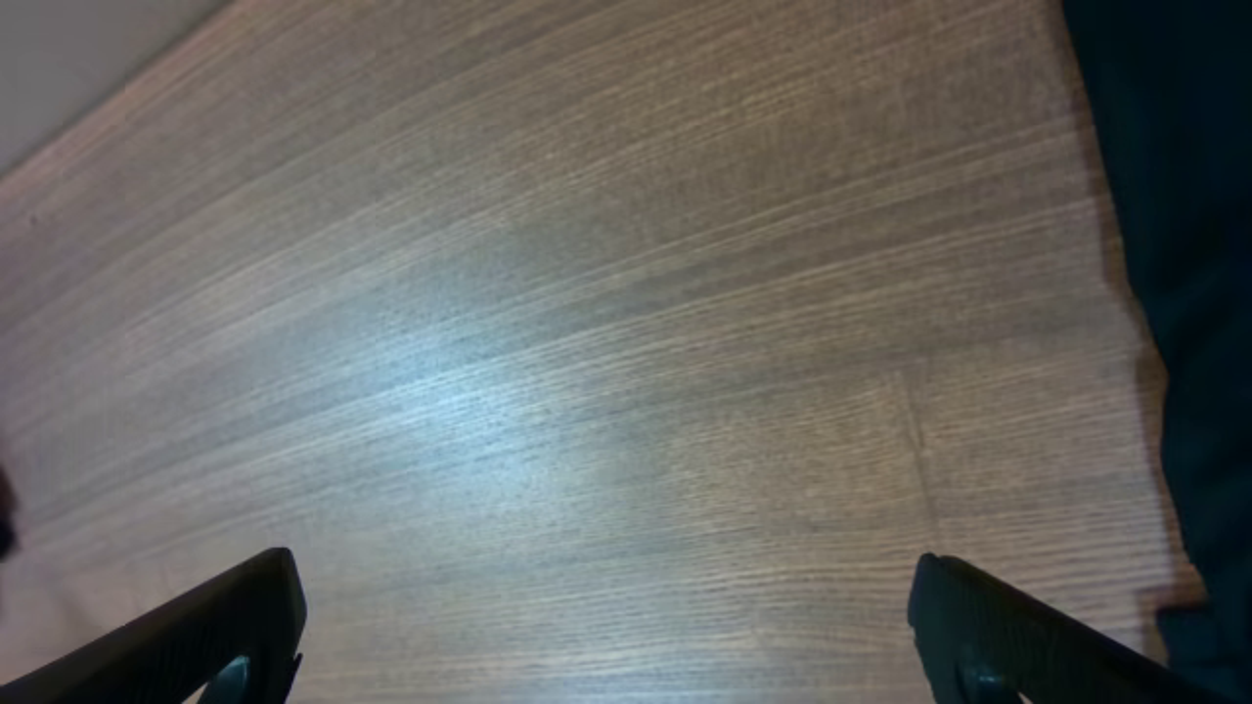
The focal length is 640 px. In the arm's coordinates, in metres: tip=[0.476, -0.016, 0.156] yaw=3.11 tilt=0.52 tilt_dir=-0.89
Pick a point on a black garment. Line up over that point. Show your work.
Black garment: at (1194, 255)
Going straight down, the gripper lands at: (768, 423)
Offset right in the image ≈ 0.130 m
Offset up in the image ≈ 0.061 m
Image right, in the arm's axes = (cos(yaw), sin(yaw)) = (cos(3.11), sin(3.11)) = (-1.000, 0.032)
Image up, in the arm's axes = (-sin(yaw), cos(yaw)) = (-0.032, -1.000)
Move = offset right × image right + offset up × image up = 0.130 × (-1.000, 0.032) + 0.061 × (-0.032, -1.000) = (-0.132, -0.057) m
Target = tip + move = (0.476, -0.016) + (-0.132, -0.057) = (0.344, -0.073) m
Distance to move = √((-0.132)² + (-0.057)²) = 0.144 m
Already lined up (within 0.02 m)? 0.144 ≥ 0.02, so no
